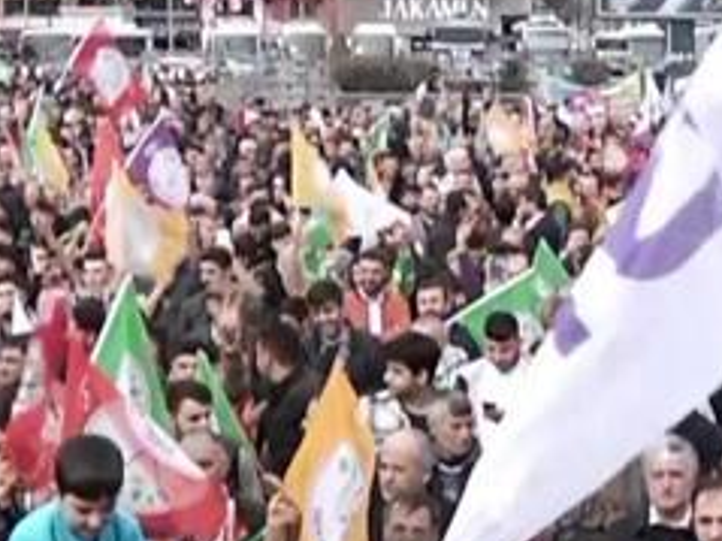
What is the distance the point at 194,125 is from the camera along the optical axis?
26.5 meters

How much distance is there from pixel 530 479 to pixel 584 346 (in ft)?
0.77

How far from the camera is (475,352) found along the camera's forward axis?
9.90 metres

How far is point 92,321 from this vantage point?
31.4ft

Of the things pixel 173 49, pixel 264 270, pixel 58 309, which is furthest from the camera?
pixel 173 49

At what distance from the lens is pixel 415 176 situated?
66.1 ft

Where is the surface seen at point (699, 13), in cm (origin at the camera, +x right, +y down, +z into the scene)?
(1001, -763, 6585)

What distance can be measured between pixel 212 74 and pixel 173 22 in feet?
73.4

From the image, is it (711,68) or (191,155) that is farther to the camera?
(191,155)

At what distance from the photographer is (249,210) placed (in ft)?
49.9

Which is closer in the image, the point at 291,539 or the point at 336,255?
the point at 291,539

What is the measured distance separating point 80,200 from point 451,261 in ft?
15.6

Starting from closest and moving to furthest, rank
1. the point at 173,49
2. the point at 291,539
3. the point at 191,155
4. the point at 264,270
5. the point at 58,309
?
1. the point at 291,539
2. the point at 58,309
3. the point at 264,270
4. the point at 191,155
5. the point at 173,49

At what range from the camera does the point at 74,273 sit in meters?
11.9

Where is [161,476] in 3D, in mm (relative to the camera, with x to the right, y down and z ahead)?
(-599, 622, 6808)

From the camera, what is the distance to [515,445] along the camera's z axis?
364 centimetres

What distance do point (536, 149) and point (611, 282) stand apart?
18.2 metres

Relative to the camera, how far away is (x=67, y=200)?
55.3 feet

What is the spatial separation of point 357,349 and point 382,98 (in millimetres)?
33250

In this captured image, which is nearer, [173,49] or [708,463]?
[708,463]

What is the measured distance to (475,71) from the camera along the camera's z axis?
51.8 m

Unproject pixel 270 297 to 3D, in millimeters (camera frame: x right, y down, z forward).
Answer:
(-447, 138, 11251)

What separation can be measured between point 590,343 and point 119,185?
8.59m
